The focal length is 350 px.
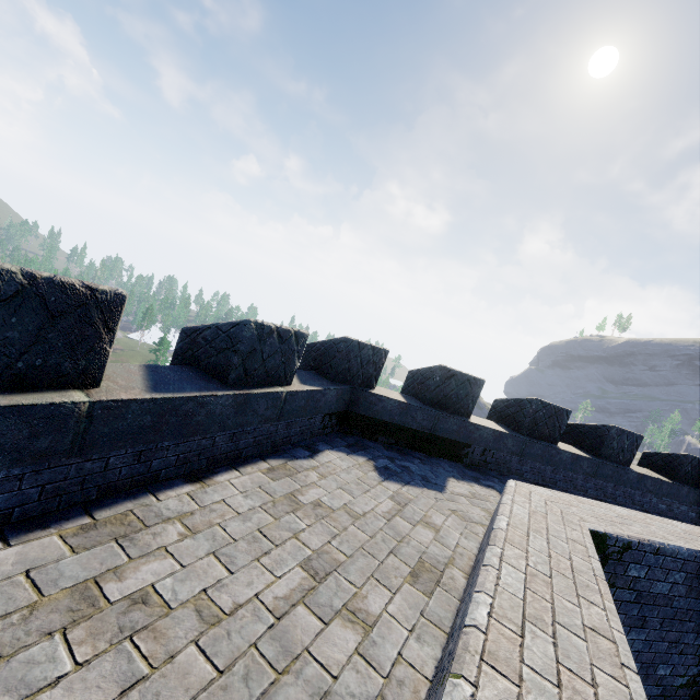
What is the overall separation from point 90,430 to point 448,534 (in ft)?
15.1

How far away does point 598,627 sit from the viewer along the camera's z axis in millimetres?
2426

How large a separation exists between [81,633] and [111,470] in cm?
140

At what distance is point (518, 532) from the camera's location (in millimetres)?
3447

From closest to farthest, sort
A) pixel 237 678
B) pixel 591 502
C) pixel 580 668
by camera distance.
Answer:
1. pixel 580 668
2. pixel 237 678
3. pixel 591 502

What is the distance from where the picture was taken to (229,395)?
4.29m

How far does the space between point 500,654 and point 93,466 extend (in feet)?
11.2

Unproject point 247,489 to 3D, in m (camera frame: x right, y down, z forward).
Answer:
(-1.27, 1.73, 4.35)

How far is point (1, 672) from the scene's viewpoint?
1.90 meters

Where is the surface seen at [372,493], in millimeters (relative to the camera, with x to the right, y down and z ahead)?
(345, 2215, 5391)

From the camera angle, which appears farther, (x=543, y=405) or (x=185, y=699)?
(x=543, y=405)

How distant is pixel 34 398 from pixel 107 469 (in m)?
1.00

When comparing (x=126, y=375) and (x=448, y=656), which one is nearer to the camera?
(x=448, y=656)

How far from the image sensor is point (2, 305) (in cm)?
243

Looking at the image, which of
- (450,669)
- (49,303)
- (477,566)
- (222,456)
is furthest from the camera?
(222,456)

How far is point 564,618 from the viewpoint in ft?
7.83

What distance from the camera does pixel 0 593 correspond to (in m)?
2.26

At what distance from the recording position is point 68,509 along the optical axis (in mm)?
3096

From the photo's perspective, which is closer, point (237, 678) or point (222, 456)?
point (237, 678)

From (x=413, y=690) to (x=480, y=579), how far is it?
1.02 m

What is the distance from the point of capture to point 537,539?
3430 millimetres

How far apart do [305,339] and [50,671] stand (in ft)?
13.8

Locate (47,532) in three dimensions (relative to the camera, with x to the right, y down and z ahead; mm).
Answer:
(-2425, 1460, 2807)
